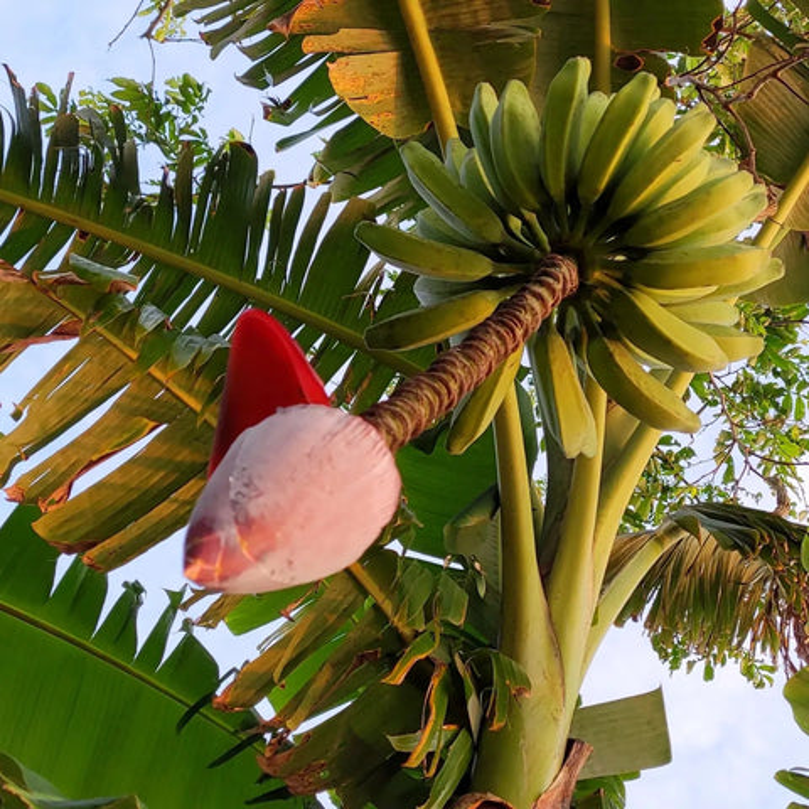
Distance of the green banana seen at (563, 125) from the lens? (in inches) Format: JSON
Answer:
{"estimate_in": 52.3}
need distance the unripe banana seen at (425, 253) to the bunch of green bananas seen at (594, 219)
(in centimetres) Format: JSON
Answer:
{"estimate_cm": 17.3}
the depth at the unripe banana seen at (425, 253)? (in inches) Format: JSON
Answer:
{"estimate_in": 50.4}
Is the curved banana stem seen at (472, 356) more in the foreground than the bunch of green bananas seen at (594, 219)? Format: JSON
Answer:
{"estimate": true}
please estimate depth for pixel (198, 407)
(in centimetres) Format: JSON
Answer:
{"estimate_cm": 179.6}
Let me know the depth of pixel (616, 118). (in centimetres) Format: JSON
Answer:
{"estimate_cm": 131.5}
